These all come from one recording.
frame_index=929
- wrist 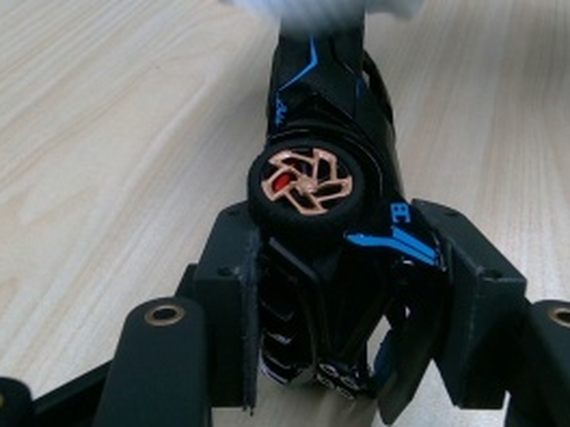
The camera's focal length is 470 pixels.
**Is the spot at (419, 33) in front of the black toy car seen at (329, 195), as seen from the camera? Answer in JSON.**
{"estimate": false}

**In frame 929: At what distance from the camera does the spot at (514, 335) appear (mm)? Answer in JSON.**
{"estimate_mm": 71}

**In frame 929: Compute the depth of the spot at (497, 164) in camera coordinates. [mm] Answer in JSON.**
{"estimate_mm": 179}

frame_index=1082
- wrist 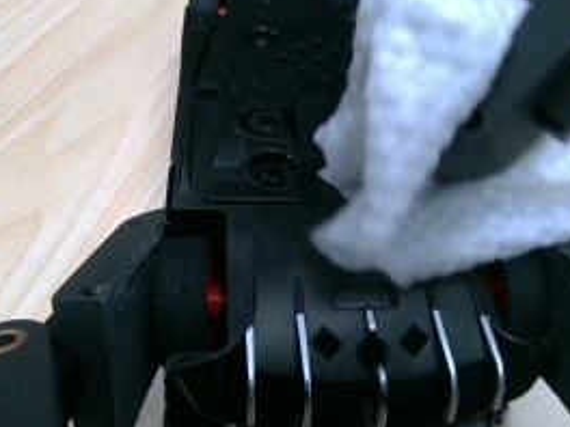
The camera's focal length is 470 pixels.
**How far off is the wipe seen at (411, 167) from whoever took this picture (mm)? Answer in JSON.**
{"estimate_mm": 63}

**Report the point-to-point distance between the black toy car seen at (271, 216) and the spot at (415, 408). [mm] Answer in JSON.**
{"estimate_mm": 36}

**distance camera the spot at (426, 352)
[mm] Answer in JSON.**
{"estimate_mm": 65}

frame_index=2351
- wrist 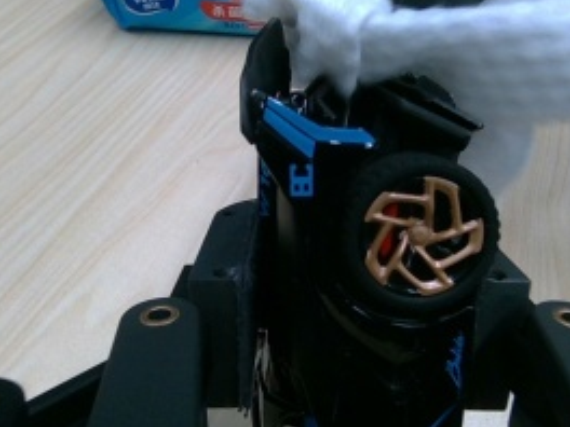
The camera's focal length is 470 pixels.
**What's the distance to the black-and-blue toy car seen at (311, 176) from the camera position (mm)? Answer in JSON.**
{"estimate_mm": 68}

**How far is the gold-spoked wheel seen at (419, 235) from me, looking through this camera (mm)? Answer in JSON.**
{"estimate_mm": 65}

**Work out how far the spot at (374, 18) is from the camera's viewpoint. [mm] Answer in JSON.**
{"estimate_mm": 78}

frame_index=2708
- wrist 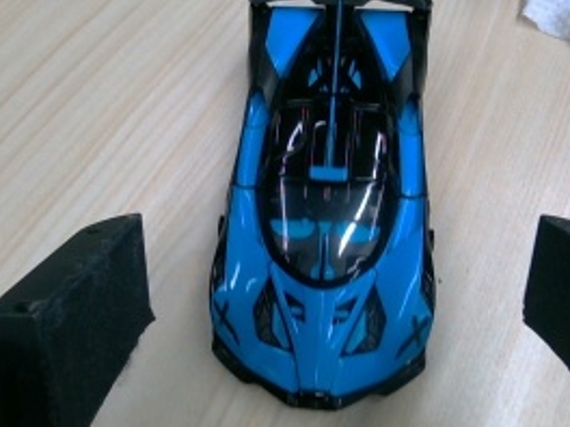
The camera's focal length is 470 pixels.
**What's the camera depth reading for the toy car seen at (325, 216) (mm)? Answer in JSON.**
{"estimate_mm": 145}

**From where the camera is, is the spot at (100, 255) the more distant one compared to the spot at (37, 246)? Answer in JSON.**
{"estimate": false}

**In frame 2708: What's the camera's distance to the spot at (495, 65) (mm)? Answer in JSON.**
{"estimate_mm": 196}

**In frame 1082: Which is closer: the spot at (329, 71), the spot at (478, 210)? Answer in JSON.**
{"estimate": "spot at (478, 210)"}

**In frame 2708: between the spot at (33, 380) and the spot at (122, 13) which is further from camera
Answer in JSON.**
{"estimate": "spot at (122, 13)"}

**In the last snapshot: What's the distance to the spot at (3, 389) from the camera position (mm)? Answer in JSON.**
{"estimate_mm": 65}

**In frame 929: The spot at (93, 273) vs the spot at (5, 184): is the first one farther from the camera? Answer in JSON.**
{"estimate": false}

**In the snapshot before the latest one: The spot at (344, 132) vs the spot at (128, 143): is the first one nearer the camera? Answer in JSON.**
{"estimate": true}

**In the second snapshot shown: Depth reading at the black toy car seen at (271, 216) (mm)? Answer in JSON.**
{"estimate_mm": 78}

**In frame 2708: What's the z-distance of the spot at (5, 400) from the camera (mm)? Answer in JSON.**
{"estimate_mm": 66}

